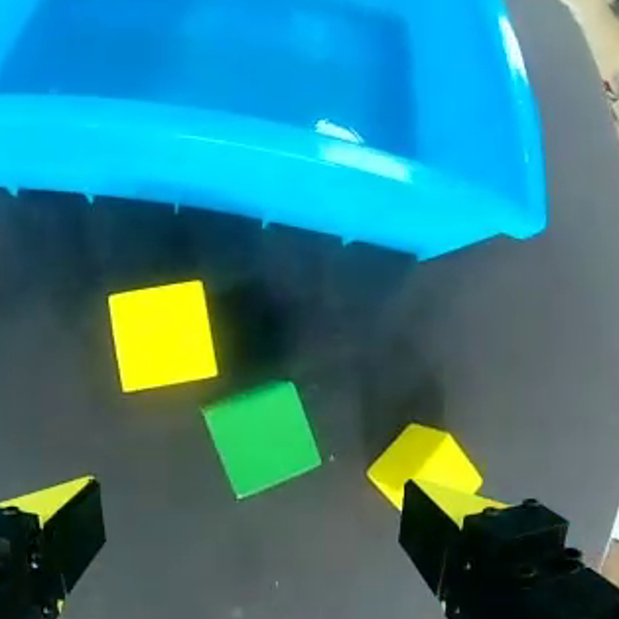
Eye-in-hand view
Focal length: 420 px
- Judging by the image, how wide do you think the small green cube at (261,432) is? No need to be exact.
- 3 centimetres.
- Judging by the image, how wide do you think the yellow cube at (160,324) is? No need to be exact.
- 3 centimetres.
- Guess how far the blue plastic bin at (286,52) is from the lens. No need to be exact.
- 16 centimetres.
